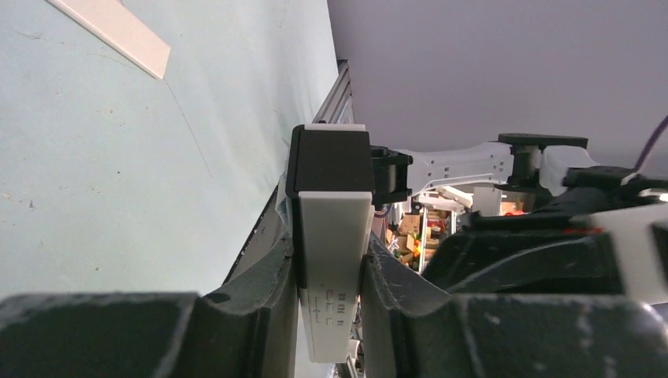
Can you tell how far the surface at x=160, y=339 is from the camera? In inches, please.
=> 1.2 inches
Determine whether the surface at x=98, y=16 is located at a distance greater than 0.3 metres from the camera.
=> no
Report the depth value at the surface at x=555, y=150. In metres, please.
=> 0.490 metres
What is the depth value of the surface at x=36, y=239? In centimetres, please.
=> 17.6 centimetres
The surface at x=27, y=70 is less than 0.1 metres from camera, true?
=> no
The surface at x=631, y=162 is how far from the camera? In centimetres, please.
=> 72.3 centimetres
